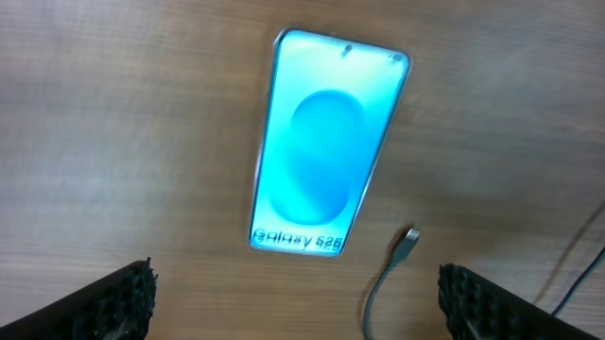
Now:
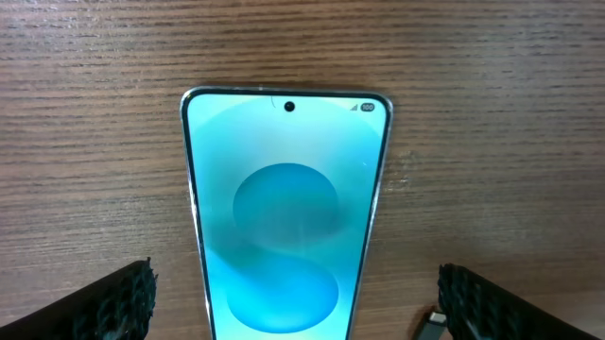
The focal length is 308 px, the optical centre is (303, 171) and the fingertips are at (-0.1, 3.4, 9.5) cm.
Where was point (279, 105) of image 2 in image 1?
[342, 46]
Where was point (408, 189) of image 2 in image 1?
[410, 129]
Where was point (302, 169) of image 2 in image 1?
[345, 98]
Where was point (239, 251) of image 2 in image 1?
[289, 153]
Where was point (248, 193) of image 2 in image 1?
[305, 109]
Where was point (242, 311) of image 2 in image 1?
[278, 202]
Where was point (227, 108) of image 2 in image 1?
[308, 44]
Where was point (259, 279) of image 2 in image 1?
[297, 177]
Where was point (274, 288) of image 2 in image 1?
[305, 186]
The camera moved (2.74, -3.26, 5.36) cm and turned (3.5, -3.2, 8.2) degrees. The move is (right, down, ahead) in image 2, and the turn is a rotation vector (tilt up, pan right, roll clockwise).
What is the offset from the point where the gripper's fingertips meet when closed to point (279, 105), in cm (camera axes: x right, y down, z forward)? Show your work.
In image 1: (342, 46)
Lens distortion: small
Corrected for the turn = (342, 46) rotated by (-3.5, 3.2, -8.2) degrees = (342, 61)
Shift in x = 342 - 279 = 63 px
Pixels from centre = 342 - 303 = 39 px
Depth = (focal length * move right - pixels from centre * move ahead) / shift = (308 * 2.74 - 39 * 5.36) / 63 = (843.92 - 209.04) / 63 = 634.88 / 63 = 10.1 cm
Right of the camera = (x - centre x) * depth / focal length = (279 - 303) * 10.1 / 308 = -0.8 cm
Down from the camera = (y - centre y) * depth / focal length = (105 - 171) * 10.1 / 308 = -2.2 cm
From the fingertips = (right, down, depth) - fingertips = (-0.8, -2.2, 10.1) - (-0.1, 3.4, 9.5) = (-0.7, -5.6, 0.6) cm
Between the fingers? no
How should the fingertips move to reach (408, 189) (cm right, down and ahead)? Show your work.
In image 1: (410, 129)
Lens distortion: small
Corrected for the turn = (410, 129) rotated by (-3.5, 3.2, -8.2) degrees = (423, 131)
Shift in y = 131 - 189 = -58 px
Pixels from centre = 131 - 171 = -40 px
Depth = (focal length * move down - pixels from centre * move ahead) / shift = (308 * (-3.26) - (-40) * 5.36) / (-58) = (-1004.08 - (-214.4)) / (-58) = -789.68 / (-58) = 13.6 cm
Right of the camera = (x - centre x) * depth / focal length = (408 - 303) * 13.6 / 308 = 4.6 cm
Down from the camera = (y - centre y) * depth / focal length = (189 - 171) * 13.6 / 308 = 0.8 cm
From the fingertips = (right, down, depth) - fingertips = (4.6, 0.8, 13.6) - (-0.1, 3.4, 9.5) = (4.7, -2.6, 4.1) cm
Between the fingers? no
